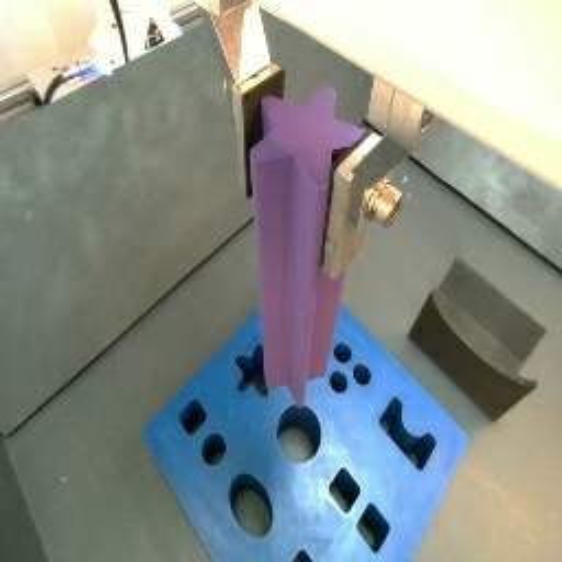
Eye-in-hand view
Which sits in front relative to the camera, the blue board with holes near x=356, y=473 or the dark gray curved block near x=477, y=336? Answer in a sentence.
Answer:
Looking at the blue board with holes near x=356, y=473 and the dark gray curved block near x=477, y=336, the camera sits closer to the blue board with holes.
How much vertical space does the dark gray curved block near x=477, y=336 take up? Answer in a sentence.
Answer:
As it sits, the dark gray curved block near x=477, y=336 is 6.2 cm tall.
